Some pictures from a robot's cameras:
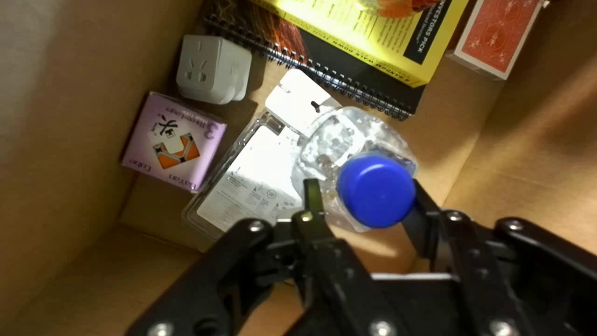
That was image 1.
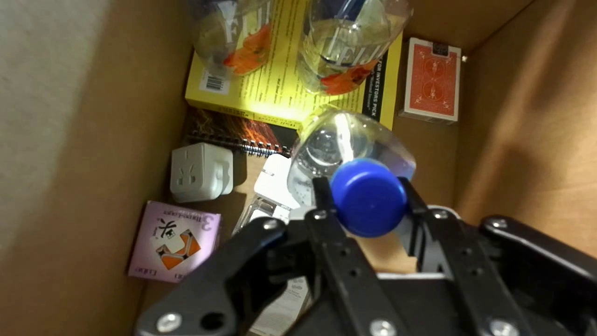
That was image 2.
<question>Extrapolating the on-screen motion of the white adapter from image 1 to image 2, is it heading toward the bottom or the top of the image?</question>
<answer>the bottom</answer>
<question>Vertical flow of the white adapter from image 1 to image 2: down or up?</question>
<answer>down</answer>
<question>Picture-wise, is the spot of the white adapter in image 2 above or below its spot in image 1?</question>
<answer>below</answer>
